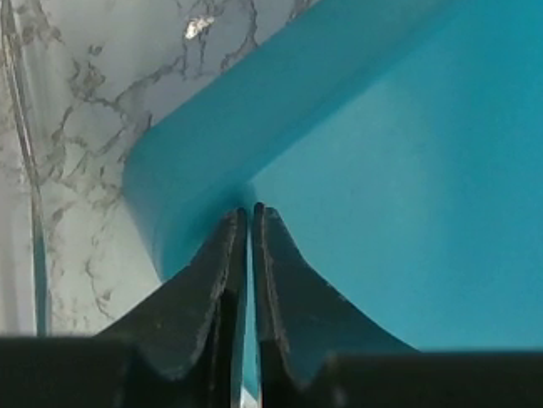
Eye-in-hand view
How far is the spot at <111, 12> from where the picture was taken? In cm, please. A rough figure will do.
19cm
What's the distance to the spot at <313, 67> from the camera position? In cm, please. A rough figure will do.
17cm
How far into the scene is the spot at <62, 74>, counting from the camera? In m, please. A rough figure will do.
0.19m
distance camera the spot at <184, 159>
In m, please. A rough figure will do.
0.17m
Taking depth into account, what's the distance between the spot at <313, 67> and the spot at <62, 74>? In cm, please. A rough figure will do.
7cm
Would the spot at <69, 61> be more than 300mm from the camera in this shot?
nope
